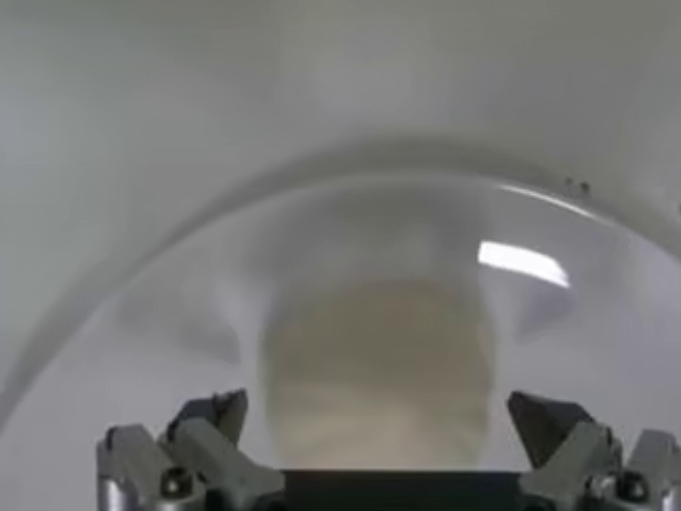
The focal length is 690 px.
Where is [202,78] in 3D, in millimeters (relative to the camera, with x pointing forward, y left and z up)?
(277, 55, 71)

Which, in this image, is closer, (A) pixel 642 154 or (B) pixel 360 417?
(B) pixel 360 417

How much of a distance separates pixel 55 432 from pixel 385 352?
4.62 inches

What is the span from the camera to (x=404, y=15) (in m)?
0.288

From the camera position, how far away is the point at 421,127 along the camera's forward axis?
0.281 m

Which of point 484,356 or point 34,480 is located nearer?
point 34,480

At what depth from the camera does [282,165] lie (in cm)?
27.4

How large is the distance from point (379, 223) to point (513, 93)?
0.088 m

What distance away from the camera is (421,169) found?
10.93 inches

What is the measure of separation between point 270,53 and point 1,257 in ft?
0.430

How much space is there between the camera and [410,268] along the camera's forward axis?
0.257 meters

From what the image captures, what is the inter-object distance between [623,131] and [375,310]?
133 millimetres

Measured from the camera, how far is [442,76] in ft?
0.935

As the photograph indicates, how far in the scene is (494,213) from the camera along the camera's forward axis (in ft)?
0.843

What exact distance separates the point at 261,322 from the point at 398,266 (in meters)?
0.054

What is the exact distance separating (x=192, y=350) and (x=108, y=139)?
91 mm

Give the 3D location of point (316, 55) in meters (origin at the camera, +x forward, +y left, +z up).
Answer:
(0.282, 0.010, 0.082)

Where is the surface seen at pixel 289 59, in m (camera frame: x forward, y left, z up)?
(0.281, 0.021, 0.080)

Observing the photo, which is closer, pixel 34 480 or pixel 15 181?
pixel 34 480

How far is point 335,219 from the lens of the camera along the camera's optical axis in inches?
9.87

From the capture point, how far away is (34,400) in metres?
0.231
